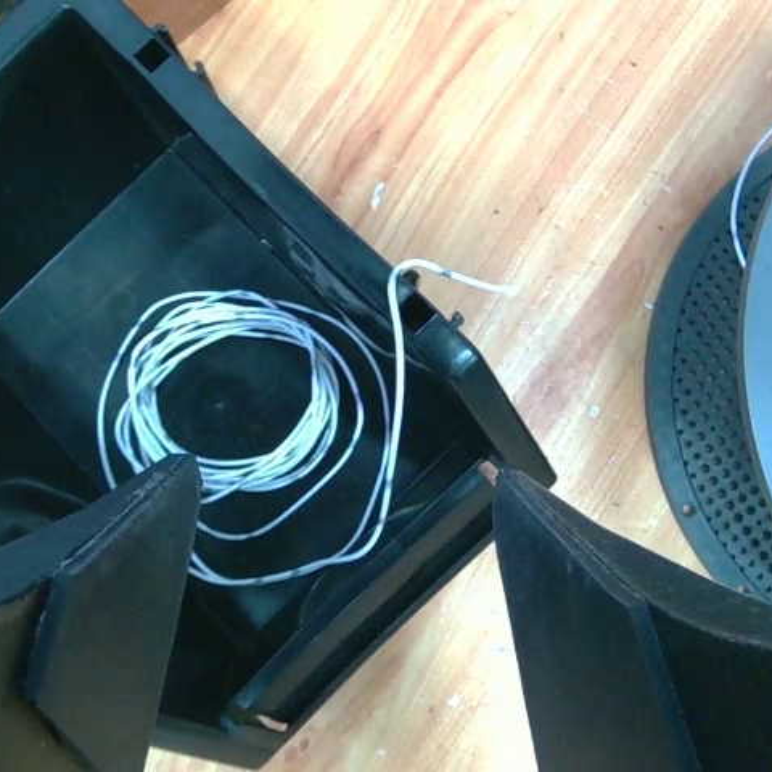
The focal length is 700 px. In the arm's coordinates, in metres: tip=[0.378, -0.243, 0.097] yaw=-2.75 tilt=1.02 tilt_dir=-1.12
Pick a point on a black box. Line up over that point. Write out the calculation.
Black box: pixel (68, 193)
Going straight down, the gripper lands at: (370, 484)
Error right in the picture: about -0.096 m
Error up in the picture: about 0.090 m
Picture right, in the arm's axes = (cos(yaw), sin(yaw)) = (cos(-2.75), sin(-2.75)) = (-0.924, -0.382)
Picture up, in the arm's axes = (-sin(yaw), cos(yaw)) = (0.382, -0.924)
Move = error right * picture right + error up * picture up = -0.096 * (-0.924, -0.382) + 0.090 * (0.382, -0.924) = (0.123, -0.046) m
Goal = tip + move = (0.378, -0.243) + (0.123, -0.046) = (0.501, -0.289) m
Distance to move = sqrt(0.123^2 + (-0.046)^2) = 0.131 m
Lined up before moving (within 0.02 m)? 0.131 >= 0.02, so no
